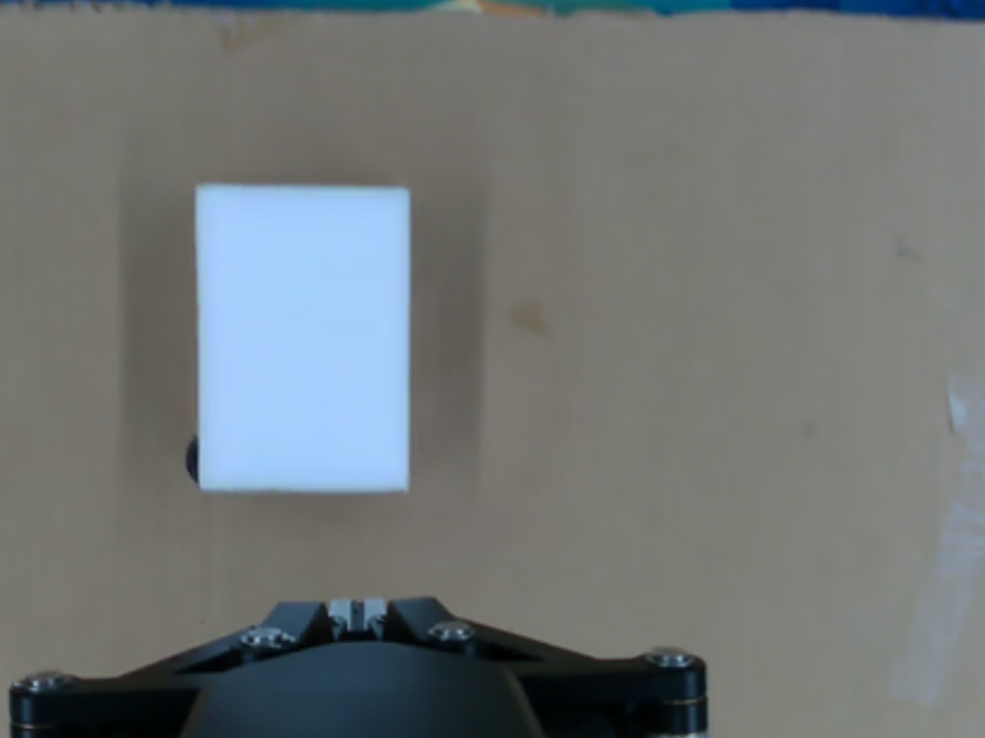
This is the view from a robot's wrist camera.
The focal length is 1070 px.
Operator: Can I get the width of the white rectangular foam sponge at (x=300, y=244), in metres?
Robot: around 0.068 metres
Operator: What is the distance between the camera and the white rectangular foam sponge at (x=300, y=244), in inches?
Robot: around 13.5 inches
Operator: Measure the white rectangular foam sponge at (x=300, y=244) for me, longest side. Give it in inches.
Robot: around 3.9 inches
